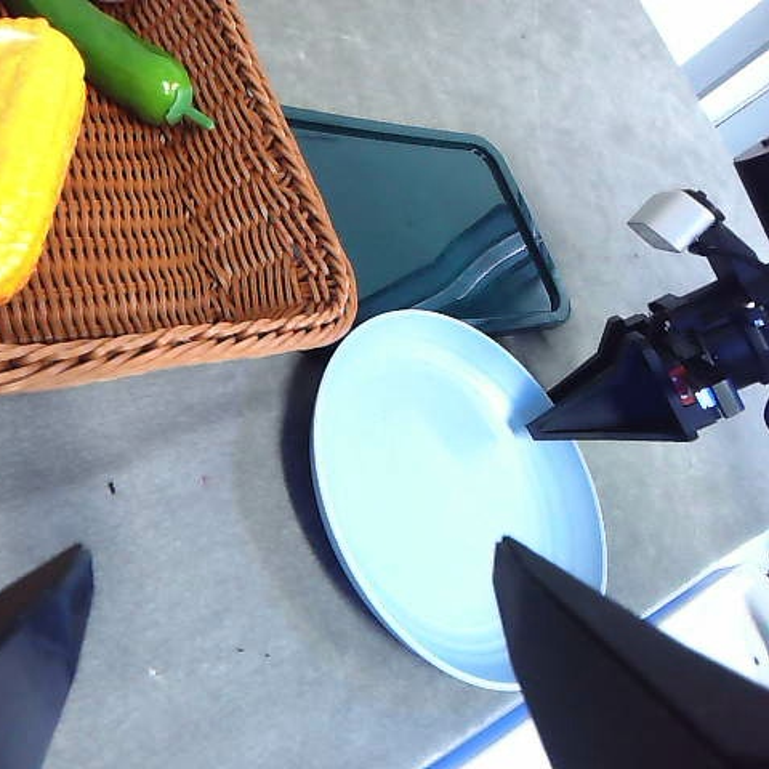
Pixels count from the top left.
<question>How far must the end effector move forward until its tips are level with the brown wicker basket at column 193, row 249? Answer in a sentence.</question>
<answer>In the pointing direction, the distance still to close between the jaws and the brown wicker basket is 25.3cm.</answer>
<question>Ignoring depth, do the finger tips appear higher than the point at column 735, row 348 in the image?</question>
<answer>No.</answer>
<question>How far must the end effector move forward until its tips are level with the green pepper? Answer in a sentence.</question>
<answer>In the pointing direction, the distance still to close between the jaws and the green pepper is 26.6cm.</answer>
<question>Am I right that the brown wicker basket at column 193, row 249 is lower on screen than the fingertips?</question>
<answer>No.</answer>
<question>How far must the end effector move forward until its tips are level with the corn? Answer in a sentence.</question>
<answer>In the pointing direction, the distance still to close between the jaws and the corn is 18.5cm.</answer>
